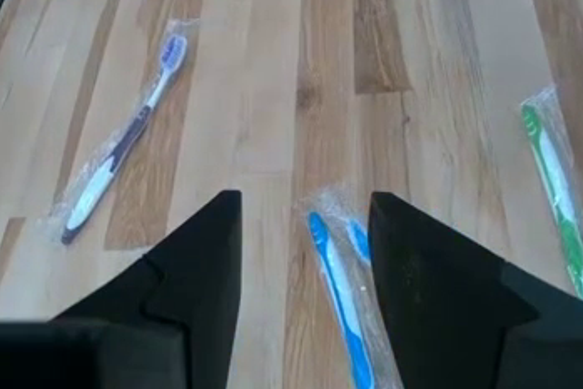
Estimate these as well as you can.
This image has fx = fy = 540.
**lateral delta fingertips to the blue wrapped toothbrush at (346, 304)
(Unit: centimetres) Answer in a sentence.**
It comes to 4.3 cm right.

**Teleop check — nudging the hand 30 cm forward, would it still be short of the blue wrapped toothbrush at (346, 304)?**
No.

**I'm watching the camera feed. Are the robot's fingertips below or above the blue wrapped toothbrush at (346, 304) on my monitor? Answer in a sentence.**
In the image, the robot's fingertips are above the blue wrapped toothbrush at (346, 304).

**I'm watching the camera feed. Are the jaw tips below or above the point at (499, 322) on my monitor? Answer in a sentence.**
In the photo, the jaw tips are above the point at (499, 322).

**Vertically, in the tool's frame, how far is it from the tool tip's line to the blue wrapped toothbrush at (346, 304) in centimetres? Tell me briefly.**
Estimate: 15.6 cm down.

